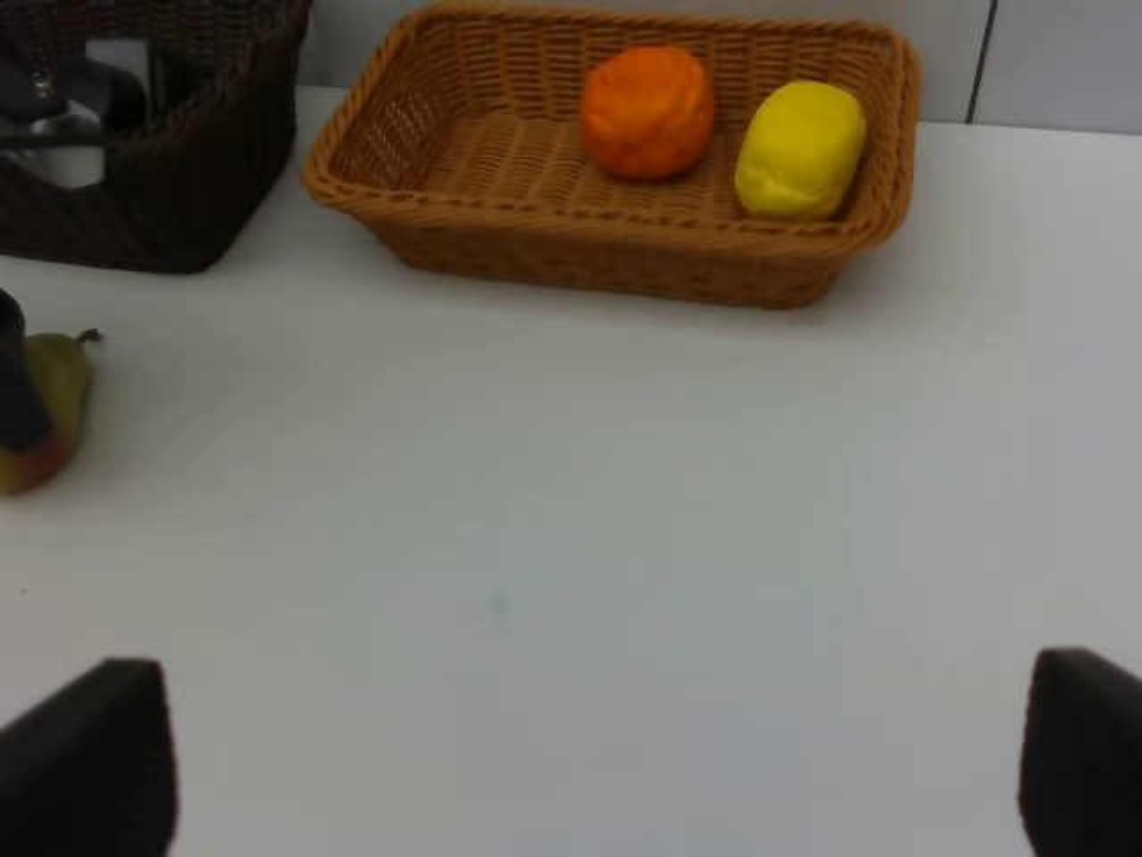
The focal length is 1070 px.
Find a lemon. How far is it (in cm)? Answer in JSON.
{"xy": [802, 147], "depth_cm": 52.5}
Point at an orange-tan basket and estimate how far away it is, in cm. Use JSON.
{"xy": [589, 268], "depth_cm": 54.4}
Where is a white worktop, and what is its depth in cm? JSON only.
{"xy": [714, 538], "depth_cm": 45.6}
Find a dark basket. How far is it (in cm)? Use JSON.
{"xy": [170, 199], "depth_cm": 54.6}
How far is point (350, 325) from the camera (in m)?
0.57
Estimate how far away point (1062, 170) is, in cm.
60.5
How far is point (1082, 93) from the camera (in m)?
0.61
